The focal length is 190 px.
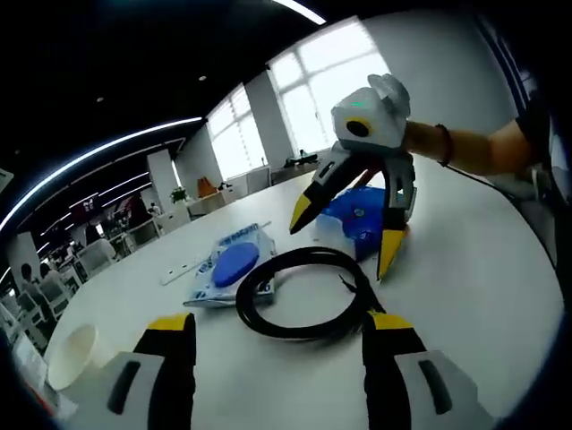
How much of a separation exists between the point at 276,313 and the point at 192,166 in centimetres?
580.2

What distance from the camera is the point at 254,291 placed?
0.190 meters

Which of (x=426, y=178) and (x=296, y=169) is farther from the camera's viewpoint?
(x=296, y=169)

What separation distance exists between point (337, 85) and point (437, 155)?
2.535m

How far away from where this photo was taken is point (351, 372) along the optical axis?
0.292 feet

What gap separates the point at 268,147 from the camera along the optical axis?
3140 millimetres

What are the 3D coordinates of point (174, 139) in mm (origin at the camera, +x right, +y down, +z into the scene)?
(-3063, -2146, 4328)

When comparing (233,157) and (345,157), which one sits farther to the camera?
(233,157)

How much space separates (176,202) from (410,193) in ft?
12.146

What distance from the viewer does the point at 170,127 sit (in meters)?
3.769

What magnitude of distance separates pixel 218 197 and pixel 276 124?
5.027 ft

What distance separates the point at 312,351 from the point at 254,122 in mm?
3556

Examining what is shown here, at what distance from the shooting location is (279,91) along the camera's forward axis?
266.8 centimetres

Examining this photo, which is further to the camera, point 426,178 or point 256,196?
point 256,196

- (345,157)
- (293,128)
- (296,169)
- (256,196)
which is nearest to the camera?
(345,157)

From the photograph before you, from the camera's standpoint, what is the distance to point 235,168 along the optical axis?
156.44 inches

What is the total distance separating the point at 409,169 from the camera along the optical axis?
0.548ft

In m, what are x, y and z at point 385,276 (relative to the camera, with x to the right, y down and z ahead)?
(0.103, 0.062, 0.171)

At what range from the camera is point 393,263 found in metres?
0.185

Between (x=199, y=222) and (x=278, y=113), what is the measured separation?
101.99 inches

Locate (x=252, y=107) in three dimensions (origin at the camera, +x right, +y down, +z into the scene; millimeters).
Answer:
(-587, -1964, 3032)

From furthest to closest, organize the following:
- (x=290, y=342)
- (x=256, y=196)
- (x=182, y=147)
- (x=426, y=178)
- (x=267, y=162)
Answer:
1. (x=182, y=147)
2. (x=267, y=162)
3. (x=256, y=196)
4. (x=426, y=178)
5. (x=290, y=342)

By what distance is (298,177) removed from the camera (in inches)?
49.46
